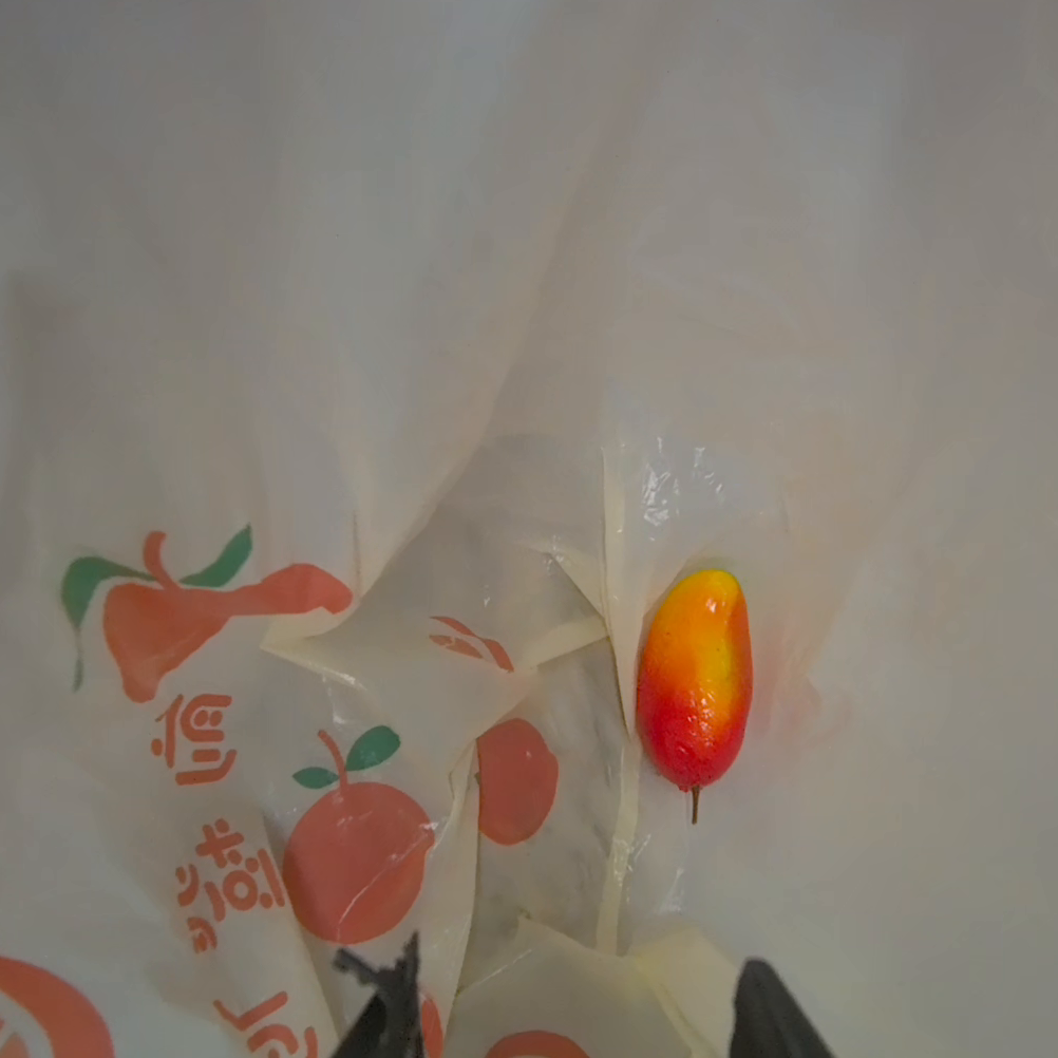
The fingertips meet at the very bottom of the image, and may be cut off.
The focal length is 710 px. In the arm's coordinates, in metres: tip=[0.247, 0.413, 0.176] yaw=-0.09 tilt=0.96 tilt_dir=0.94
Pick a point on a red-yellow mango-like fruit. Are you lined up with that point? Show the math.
Red-yellow mango-like fruit: pixel (692, 682)
Spot straight below the gripper: (287, 915)
Offset right in the picture: about 0.133 m
Offset up in the picture: about 0.076 m
Picture right, in the arm's axes = (cos(yaw), sin(yaw)) = (cos(-0.09), sin(-0.09)) = (0.996, -0.090)
Picture up, in the arm's axes = (-sin(yaw), cos(yaw)) = (0.090, 0.996)
Move = offset right * picture right + offset up * picture up = 0.133 * (0.996, -0.090) + 0.076 * (0.090, 0.996) = (0.139, 0.064) m
Target = tip + move = (0.247, 0.413) + (0.139, 0.064) = (0.386, 0.477) m
Distance to move = sqrt(0.139^2 + 0.064^2) = 0.153 m
Lined up (within 0.02 m)? 0.153 >= 0.02, so no
